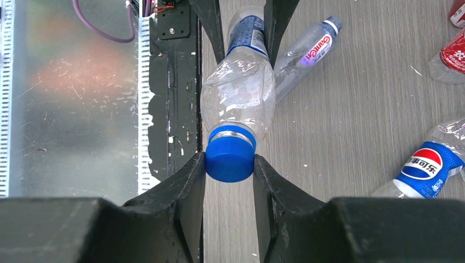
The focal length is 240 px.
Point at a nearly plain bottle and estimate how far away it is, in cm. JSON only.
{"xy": [307, 52], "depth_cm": 37.5}
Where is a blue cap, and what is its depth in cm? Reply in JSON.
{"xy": [230, 159], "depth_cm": 13.1}
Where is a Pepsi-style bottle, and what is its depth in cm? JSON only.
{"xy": [425, 167], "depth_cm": 33.3}
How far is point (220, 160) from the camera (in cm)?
13.2
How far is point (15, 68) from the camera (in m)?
0.563
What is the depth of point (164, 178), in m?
0.468
